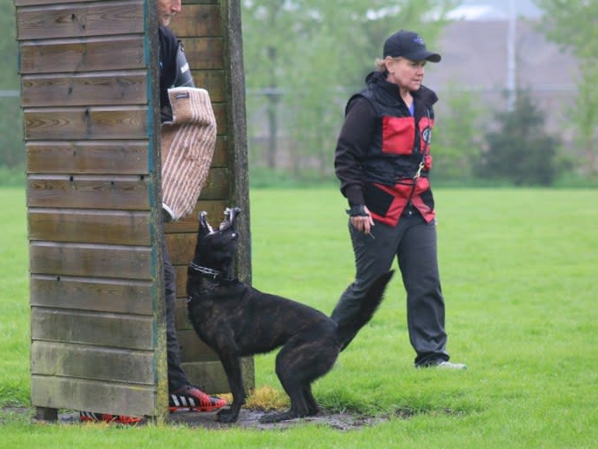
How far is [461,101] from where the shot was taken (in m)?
62.8

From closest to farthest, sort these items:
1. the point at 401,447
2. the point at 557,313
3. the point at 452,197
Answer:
1. the point at 401,447
2. the point at 557,313
3. the point at 452,197

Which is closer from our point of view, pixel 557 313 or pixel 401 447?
pixel 401 447

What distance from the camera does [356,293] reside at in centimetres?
1465

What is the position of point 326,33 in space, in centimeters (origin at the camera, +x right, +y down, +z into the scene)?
(95, -662, 7507)

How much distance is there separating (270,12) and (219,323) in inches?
2560

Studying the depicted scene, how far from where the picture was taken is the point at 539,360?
15320mm

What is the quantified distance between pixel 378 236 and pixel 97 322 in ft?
11.1

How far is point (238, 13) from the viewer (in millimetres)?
13280

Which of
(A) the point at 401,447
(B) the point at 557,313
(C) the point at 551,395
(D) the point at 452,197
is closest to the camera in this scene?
(A) the point at 401,447

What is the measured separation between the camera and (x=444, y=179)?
204 feet

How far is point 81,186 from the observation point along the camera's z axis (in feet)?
38.2

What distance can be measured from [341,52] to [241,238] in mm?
59166

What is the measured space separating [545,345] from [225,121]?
439cm

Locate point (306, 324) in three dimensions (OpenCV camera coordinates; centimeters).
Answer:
(4, 56, 1205)

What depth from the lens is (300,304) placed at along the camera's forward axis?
40.5ft

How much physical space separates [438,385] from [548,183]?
160 feet

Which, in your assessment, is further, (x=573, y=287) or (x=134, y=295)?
(x=573, y=287)

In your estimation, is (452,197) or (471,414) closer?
(471,414)

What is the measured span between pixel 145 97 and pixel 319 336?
1812mm

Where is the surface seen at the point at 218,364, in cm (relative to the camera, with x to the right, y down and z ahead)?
(-51, 88, 1365)

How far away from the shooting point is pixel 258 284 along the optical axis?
23686 mm

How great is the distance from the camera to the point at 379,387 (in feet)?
44.3
